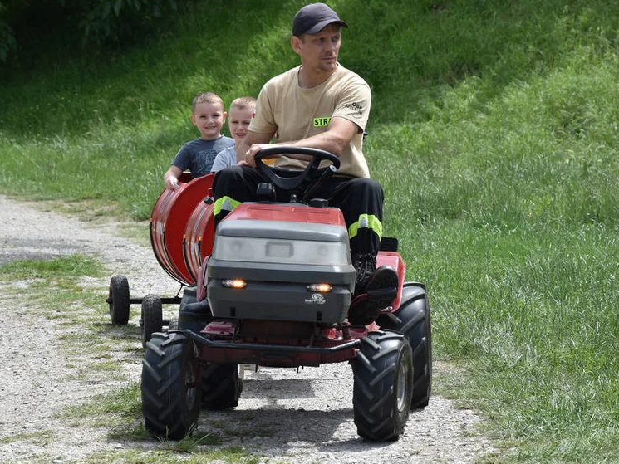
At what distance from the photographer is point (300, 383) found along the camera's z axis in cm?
1346

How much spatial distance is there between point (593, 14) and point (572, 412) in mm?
27353

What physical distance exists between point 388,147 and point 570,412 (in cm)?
2304

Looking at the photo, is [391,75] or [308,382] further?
[391,75]

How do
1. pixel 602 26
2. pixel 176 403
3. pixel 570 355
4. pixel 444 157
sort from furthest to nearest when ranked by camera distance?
pixel 602 26 > pixel 444 157 > pixel 570 355 > pixel 176 403

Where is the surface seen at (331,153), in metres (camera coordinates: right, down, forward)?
(0.10, -0.38, 11.23)

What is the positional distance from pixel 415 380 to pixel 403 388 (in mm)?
967

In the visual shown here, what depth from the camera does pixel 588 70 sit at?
3503 cm

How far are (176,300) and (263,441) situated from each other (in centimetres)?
472

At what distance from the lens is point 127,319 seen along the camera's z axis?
16422 millimetres

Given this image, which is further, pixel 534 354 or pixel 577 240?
pixel 577 240

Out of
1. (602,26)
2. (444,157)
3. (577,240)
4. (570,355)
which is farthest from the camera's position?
(602,26)

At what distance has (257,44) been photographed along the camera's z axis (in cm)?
4533

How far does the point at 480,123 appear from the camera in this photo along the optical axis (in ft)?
112

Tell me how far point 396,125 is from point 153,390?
83.4 ft

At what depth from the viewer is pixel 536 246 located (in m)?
20.0

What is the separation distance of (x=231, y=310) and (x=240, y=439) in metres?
0.83

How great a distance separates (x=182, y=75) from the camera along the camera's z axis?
46.4 meters

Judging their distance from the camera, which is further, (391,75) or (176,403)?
(391,75)

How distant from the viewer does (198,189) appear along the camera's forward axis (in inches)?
598

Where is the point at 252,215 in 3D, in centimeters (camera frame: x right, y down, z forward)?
(-26, -8, 1068)

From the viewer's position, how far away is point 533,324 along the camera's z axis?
14575 millimetres

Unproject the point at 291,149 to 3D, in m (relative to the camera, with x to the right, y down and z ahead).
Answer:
(-0.09, -0.38, 10.97)
